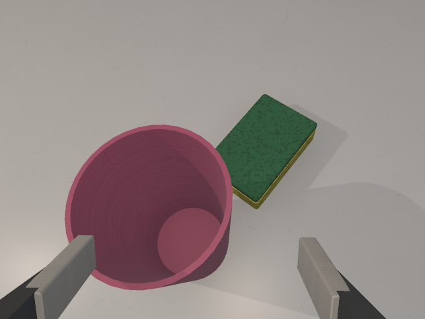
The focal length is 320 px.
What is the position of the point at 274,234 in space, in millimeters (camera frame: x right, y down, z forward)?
(51, 62, 259)

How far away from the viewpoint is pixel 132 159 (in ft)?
0.662

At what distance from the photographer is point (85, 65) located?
374mm

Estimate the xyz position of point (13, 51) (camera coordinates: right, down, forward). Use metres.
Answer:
(-0.245, -0.133, 0.401)

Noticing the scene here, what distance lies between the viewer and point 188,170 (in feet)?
0.718

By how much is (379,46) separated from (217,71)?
0.550ft

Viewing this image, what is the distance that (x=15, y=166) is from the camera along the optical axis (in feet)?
1.069

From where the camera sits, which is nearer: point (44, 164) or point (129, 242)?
point (129, 242)

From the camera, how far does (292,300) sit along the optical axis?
23.6cm

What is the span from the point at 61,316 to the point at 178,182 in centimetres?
14.7

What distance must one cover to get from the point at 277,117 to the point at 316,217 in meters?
0.091

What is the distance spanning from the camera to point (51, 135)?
13.23 inches

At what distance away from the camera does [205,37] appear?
14.38 inches

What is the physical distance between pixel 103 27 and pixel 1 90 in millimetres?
139

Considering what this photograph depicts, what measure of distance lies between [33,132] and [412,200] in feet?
1.203

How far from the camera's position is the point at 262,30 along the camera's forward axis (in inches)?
14.09

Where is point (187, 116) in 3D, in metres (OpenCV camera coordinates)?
(-0.025, -0.043, 0.322)

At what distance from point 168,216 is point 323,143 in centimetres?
15.3

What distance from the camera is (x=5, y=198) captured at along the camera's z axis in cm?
31.1
